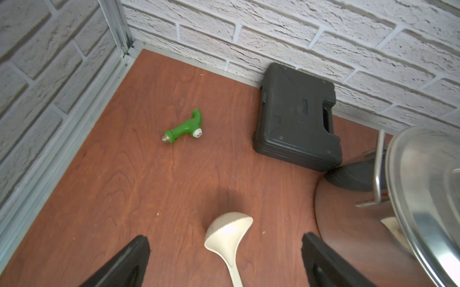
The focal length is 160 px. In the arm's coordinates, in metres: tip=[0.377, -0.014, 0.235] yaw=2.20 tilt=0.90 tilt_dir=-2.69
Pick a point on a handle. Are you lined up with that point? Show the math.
Handle: pixel (377, 200)
Spot straight below the gripper: (198, 228)
Error right in the picture ≈ 0.232 m
Error up in the picture ≈ 0.034 m
Picture right, in the arm's axes = (cos(yaw), sin(yaw)) = (cos(2.20), sin(2.20)) = (-0.589, 0.808)
Picture up, in the arm's axes = (-sin(yaw), cos(yaw)) = (-0.808, -0.589)
Move = error right * picture right + error up * picture up = 0.232 * (-0.589, 0.808) + 0.034 * (-0.808, -0.589) = (-0.164, 0.167) m
New position = tip + move = (0.377, -0.014) + (-0.164, 0.167) = (0.213, 0.153) m
Distance to move = sqrt((-0.164)^2 + 0.167^2) = 0.234 m
Lined up (within 0.02 m)? 0.234 >= 0.02, so no
